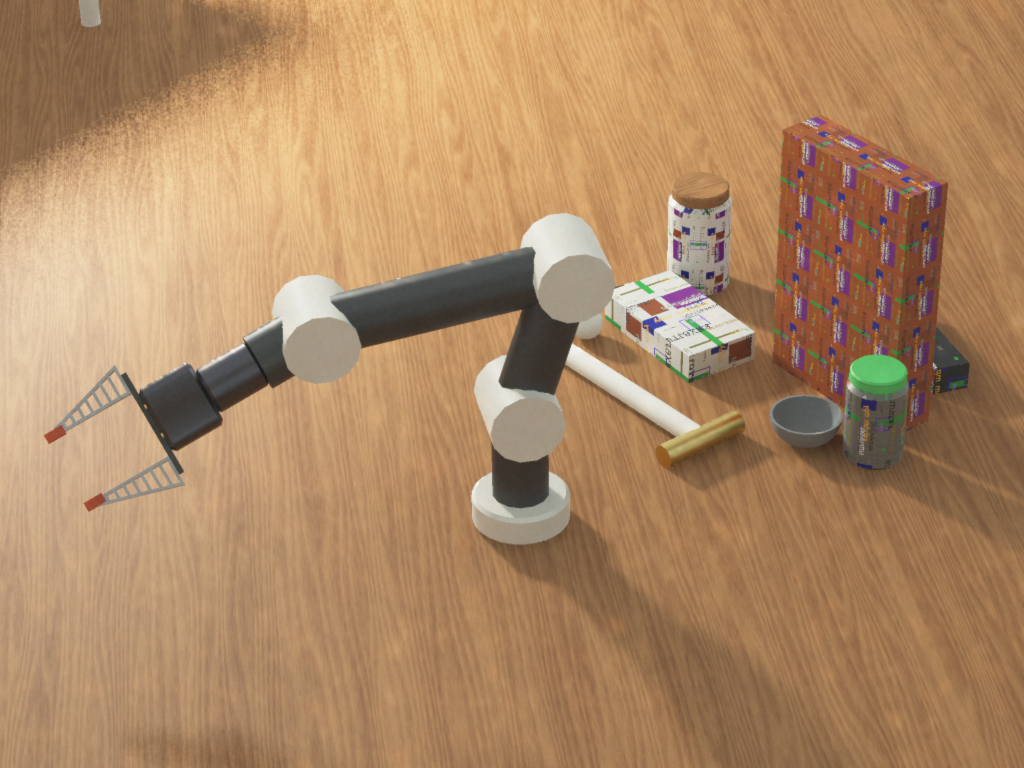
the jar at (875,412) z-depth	2.95 m
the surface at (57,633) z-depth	2.77 m
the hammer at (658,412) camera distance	3.06 m
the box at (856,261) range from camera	2.99 m
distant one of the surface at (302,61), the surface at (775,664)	The surface at (302,61)
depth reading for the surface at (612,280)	2.74 m
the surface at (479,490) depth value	2.91 m
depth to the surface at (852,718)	2.64 m
